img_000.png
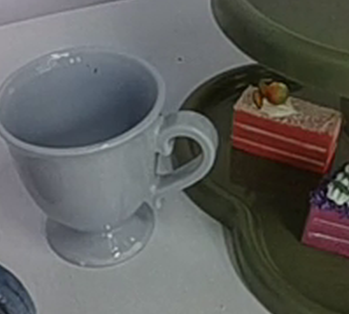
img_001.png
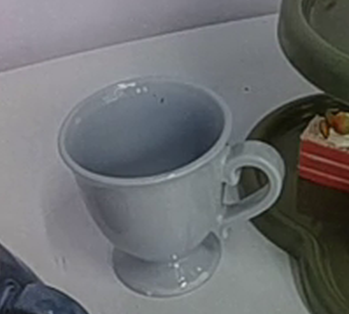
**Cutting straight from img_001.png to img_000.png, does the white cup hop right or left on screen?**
left

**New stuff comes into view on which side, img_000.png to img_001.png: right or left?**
left

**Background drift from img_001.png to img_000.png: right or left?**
left

